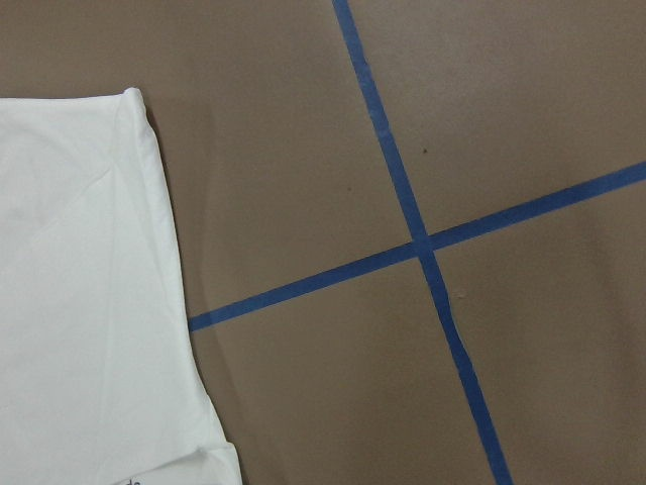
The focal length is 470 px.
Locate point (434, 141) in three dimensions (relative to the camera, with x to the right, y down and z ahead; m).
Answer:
(0.071, -0.064, 0.300)

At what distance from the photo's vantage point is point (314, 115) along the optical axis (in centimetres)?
32.3

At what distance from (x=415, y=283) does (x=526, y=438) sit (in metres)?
0.111

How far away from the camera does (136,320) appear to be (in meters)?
0.345

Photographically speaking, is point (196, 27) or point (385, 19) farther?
point (196, 27)

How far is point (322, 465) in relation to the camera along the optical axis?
1.012ft

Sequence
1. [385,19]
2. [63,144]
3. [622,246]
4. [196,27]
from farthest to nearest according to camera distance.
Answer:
[63,144] → [196,27] → [385,19] → [622,246]

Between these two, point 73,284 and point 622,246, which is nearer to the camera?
point 622,246

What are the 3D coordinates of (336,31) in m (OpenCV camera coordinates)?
(0.009, -0.145, 0.323)

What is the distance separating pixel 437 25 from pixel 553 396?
0.241m

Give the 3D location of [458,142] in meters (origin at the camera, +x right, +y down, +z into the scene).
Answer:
(0.085, -0.062, 0.296)

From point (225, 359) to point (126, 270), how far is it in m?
0.101

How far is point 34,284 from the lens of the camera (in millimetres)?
375

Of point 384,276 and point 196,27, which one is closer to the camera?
point 384,276

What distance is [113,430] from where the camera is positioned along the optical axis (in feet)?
1.128

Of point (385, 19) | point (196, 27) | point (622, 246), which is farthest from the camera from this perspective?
point (196, 27)

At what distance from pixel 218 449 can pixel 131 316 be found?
0.114 m

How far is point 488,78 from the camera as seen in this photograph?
0.961 ft

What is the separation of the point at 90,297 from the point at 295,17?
0.847 ft

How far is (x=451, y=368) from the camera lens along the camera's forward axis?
29.0 cm

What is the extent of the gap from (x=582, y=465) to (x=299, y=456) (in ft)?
0.566

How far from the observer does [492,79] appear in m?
0.292

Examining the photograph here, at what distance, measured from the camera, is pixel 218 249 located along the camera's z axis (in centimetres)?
33.8
